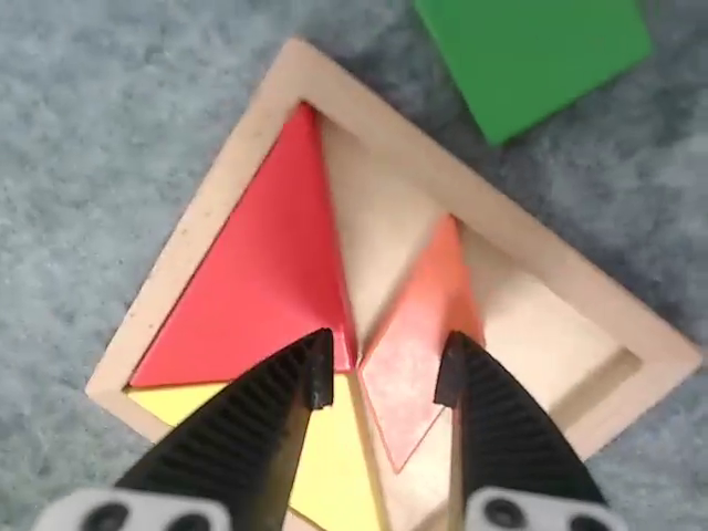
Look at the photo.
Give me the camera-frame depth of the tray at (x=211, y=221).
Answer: 13.0 centimetres.
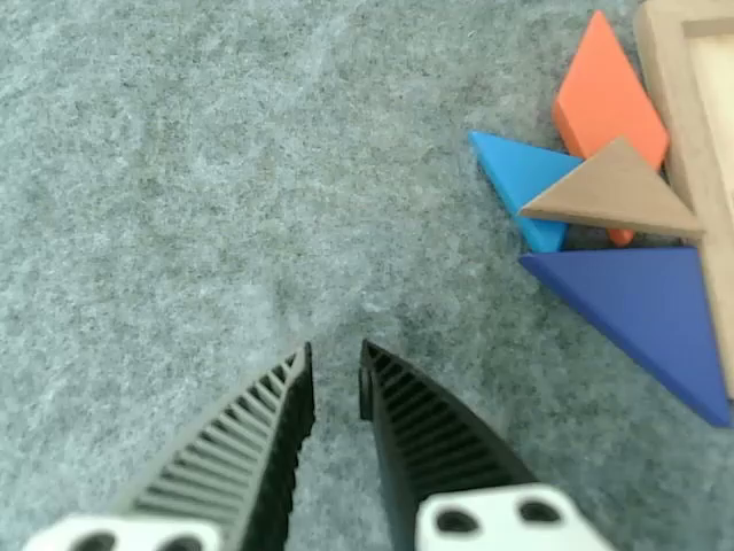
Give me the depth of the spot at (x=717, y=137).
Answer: 15.5 centimetres.
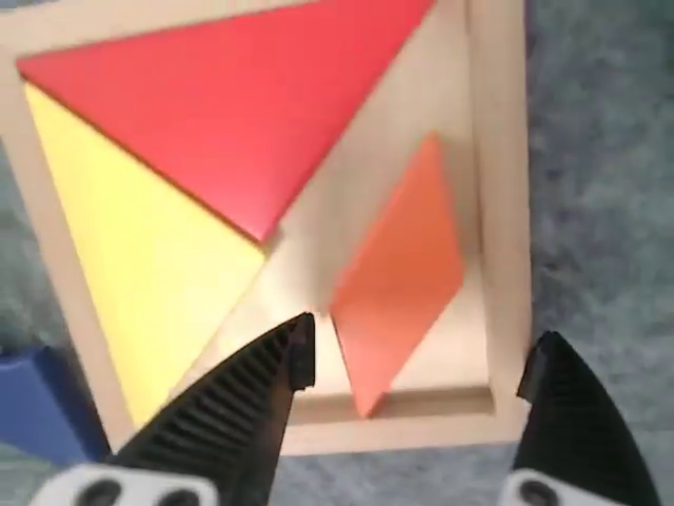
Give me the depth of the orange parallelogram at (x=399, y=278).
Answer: 12.1 centimetres.
